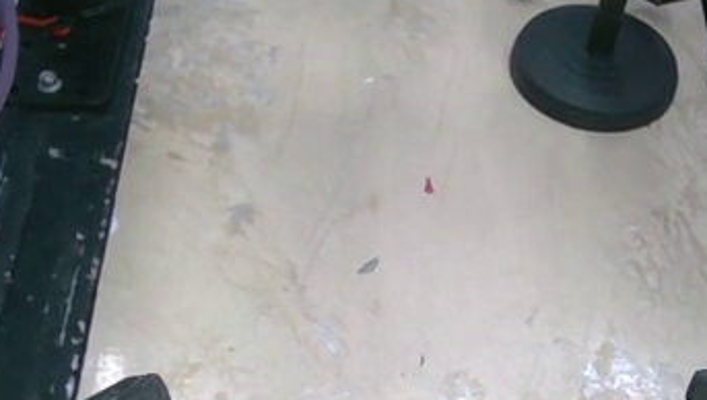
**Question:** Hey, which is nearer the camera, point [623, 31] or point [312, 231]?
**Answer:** point [312, 231]

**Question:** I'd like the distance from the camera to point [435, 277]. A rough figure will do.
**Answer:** 48cm

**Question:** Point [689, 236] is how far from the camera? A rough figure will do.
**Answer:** 50cm

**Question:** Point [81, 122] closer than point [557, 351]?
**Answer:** no

